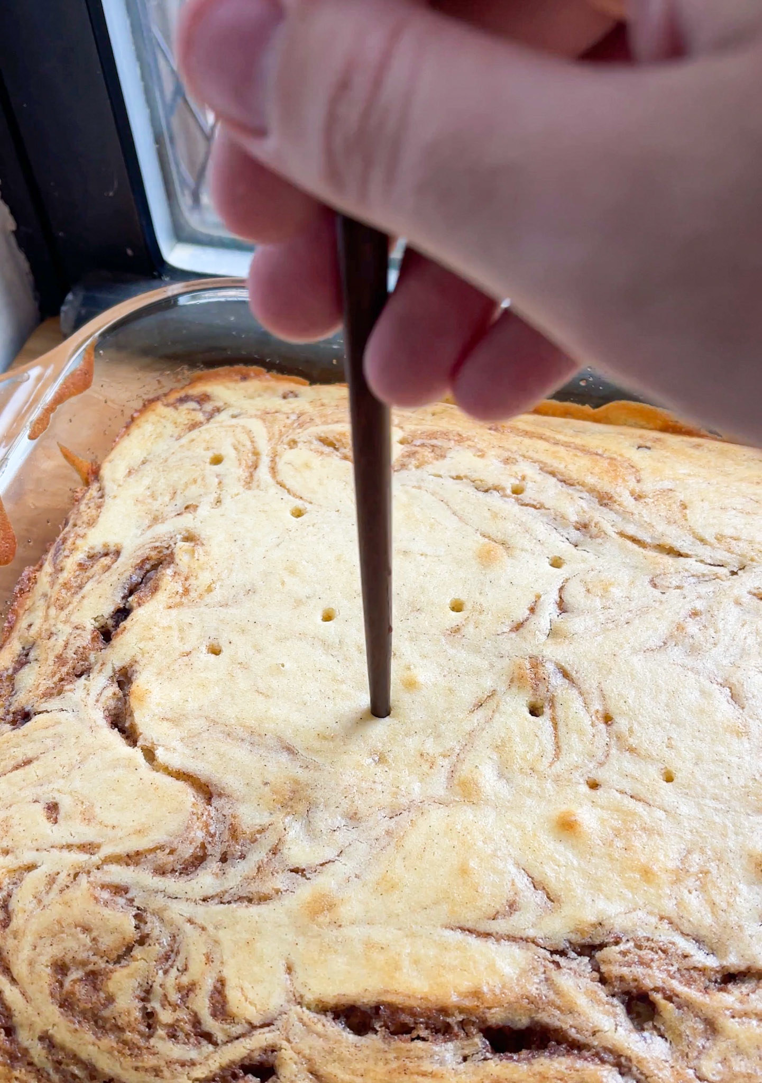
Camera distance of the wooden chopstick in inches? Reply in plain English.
Somewhere near 9.9 inches.
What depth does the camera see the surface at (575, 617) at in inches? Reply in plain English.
It's about 13.8 inches away.
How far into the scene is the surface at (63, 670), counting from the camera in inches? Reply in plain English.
Close to 13.7 inches.
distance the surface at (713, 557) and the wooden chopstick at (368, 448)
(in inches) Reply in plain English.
It's about 6.2 inches.
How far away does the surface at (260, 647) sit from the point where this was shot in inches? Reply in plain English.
That's 13.6 inches.
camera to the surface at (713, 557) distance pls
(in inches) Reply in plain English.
About 14.5 inches from the camera.
